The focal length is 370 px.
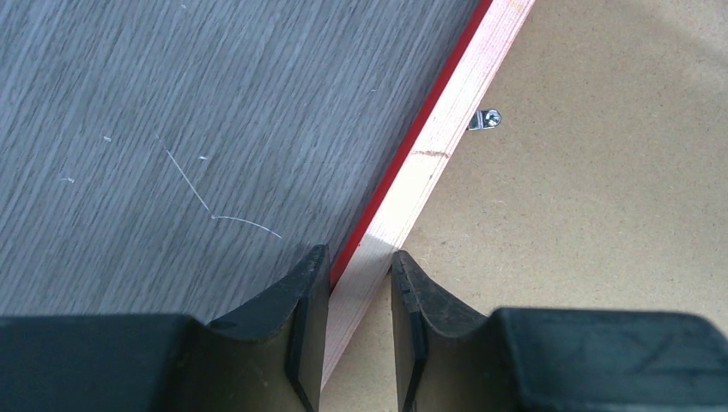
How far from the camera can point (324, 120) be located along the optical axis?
0.498 ft

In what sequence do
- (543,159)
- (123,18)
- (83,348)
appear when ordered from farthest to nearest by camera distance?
(543,159)
(123,18)
(83,348)

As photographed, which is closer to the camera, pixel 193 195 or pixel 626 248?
pixel 193 195

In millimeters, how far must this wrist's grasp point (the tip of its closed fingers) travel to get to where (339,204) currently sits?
22

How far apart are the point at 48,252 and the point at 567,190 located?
0.21 meters

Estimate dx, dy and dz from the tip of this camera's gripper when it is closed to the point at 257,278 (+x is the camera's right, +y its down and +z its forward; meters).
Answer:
(-0.041, 0.011, 0.005)

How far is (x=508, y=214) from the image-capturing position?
0.522 feet

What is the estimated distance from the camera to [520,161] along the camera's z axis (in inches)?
6.20

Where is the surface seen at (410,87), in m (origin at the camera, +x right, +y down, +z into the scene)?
(0.020, -0.051, 0.156)

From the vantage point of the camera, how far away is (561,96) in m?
0.16

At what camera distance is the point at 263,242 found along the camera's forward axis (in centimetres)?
15.3

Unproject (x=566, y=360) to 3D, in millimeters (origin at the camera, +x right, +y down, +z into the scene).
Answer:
(17, 13, 31)

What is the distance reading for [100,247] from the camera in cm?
14.3

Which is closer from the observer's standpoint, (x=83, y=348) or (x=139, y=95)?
(x=83, y=348)

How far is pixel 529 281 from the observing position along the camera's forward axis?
16.4cm

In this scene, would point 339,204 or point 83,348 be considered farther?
point 339,204

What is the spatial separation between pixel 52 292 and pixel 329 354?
0.360 feet

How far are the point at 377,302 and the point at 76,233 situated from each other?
0.12 metres

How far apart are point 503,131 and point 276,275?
11.2 centimetres

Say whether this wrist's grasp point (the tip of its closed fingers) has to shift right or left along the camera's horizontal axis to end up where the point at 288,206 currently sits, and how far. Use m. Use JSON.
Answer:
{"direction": "left", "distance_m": 0.028}

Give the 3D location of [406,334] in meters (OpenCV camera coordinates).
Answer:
(0.010, 0.028, 0.083)

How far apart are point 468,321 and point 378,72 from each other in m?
0.11

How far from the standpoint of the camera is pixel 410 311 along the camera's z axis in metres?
0.08

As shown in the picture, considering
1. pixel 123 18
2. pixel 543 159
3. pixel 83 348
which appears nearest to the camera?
pixel 83 348

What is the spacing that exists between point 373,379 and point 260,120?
11.8 centimetres

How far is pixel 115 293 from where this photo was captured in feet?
0.48

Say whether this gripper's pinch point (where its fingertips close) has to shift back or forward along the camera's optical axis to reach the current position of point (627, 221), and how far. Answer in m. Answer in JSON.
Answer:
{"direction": "forward", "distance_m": 0.019}
